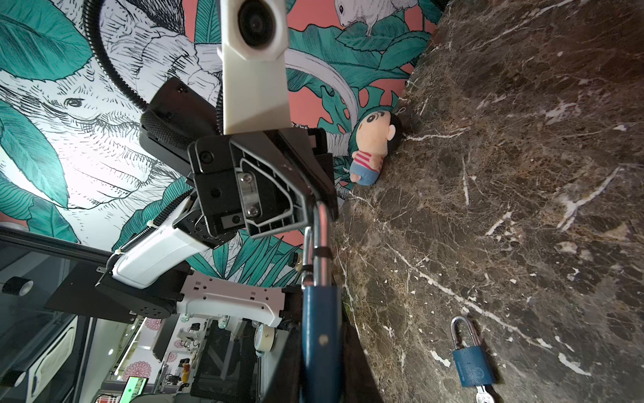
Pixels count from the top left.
Q1. Hey, which is nearer the camera, point (x=247, y=164) or point (x=468, y=364)?
A1. Pretty sure it's point (x=247, y=164).

Q2. Point (x=398, y=88) is how far from the camera?
A2. Maybe 0.672 m.

Q3. Which of point (x=533, y=34) or point (x=401, y=135) is the shorter distance from the camera?
A3. Point (x=533, y=34) sits closer.

Q4. Say how far point (x=468, y=364) is from point (x=401, y=135).
A4. About 0.434 m, straight-line.

Q5. what is distance of point (x=420, y=21) to the camera
A5. Point (x=420, y=21) sits about 0.618 m away.

